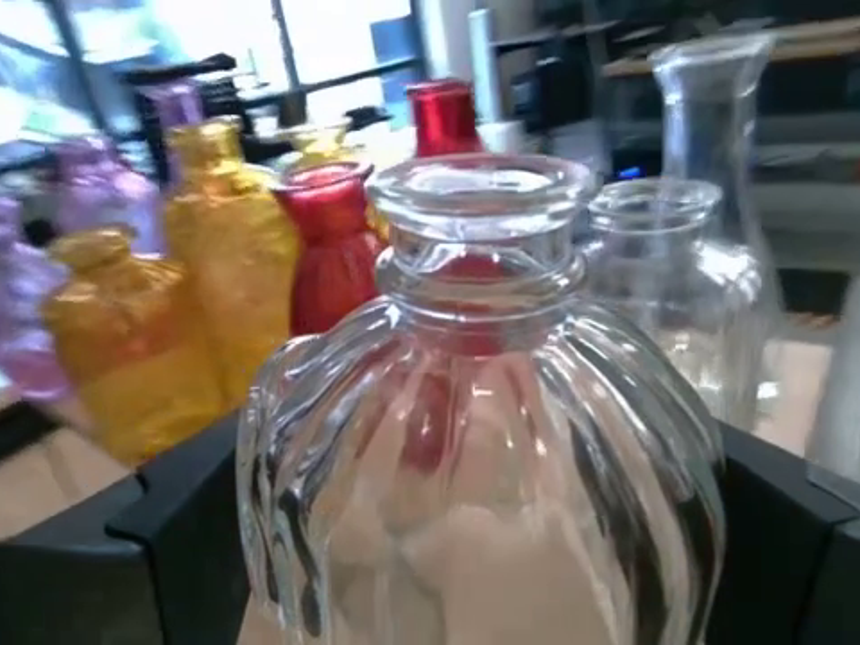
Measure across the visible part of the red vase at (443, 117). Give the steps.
True span ≈ 2.5 cm
Edges: (415, 122), (473, 113)
Apparent span = √((473 − 415)² + (122 − 113)²) = 59 px
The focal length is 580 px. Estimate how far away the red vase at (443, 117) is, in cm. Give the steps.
Depth = focal length × true span / apparent span = 580 × 2.5 / 59 = 24.6 cm
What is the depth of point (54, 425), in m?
0.60
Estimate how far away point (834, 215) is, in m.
2.81
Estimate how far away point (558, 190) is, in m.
0.07
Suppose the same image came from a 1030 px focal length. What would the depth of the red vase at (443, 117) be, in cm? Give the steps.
Depth = focal length × true span / apparent span = 1030 × 2.5 / 59 = 43.6 cm
